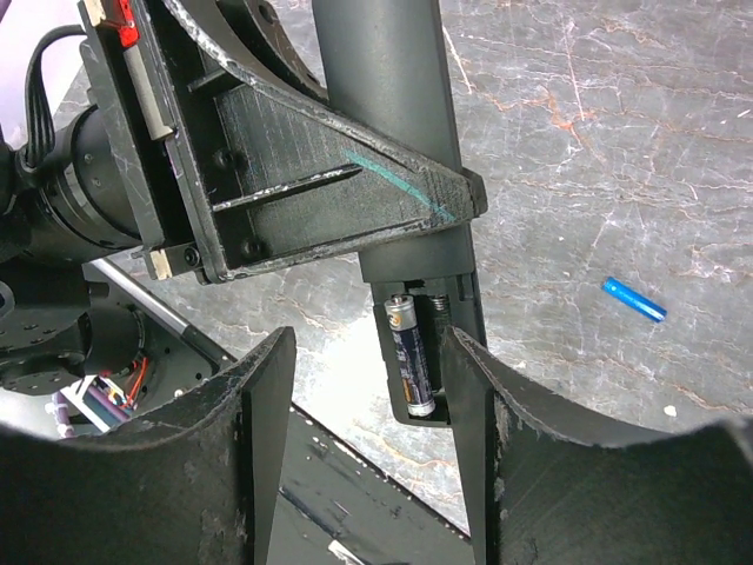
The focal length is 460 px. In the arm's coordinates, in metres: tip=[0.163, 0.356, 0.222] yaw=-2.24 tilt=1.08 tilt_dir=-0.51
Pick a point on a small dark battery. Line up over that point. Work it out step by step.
Small dark battery: pixel (401, 308)
Going straight down, the gripper lands at: (377, 341)
Error right in the picture: about 0.011 m
Error up in the picture: about 0.010 m
Picture right, in the arm's axes = (cos(yaw), sin(yaw)) = (cos(-2.24), sin(-2.24)) = (-0.620, -0.784)
Picture up, in the arm's axes = (-sin(yaw), cos(yaw)) = (0.784, -0.620)
Move = error right * picture right + error up * picture up = 0.011 * (-0.620, -0.784) + 0.010 * (0.784, -0.620) = (0.001, -0.015) m
Target = tip + move = (0.163, 0.356) + (0.001, -0.015) = (0.164, 0.341) m
Length of the move = sqrt(0.001^2 + (-0.015)^2) = 0.015 m
Lined up before the move (within 0.02 m)? 0.015 < 0.02, so yes
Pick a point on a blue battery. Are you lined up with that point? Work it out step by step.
Blue battery: pixel (624, 293)
Going straight down, the gripper lands at: (377, 341)
Error right in the picture: about 0.123 m
Error up in the picture: about 0.038 m
Picture right, in the arm's axes = (cos(yaw), sin(yaw)) = (cos(-2.24), sin(-2.24)) = (-0.620, -0.784)
Picture up, in the arm's axes = (-sin(yaw), cos(yaw)) = (0.784, -0.620)
Move = error right * picture right + error up * picture up = 0.123 * (-0.620, -0.784) + 0.038 * (0.784, -0.620) = (-0.046, -0.120) m
Target = tip + move = (0.163, 0.356) + (-0.046, -0.120) = (0.117, 0.236) m
Length of the move = sqrt((-0.046)^2 + (-0.120)^2) = 0.129 m
Lined up (within 0.02 m)? 0.129 >= 0.02, so no
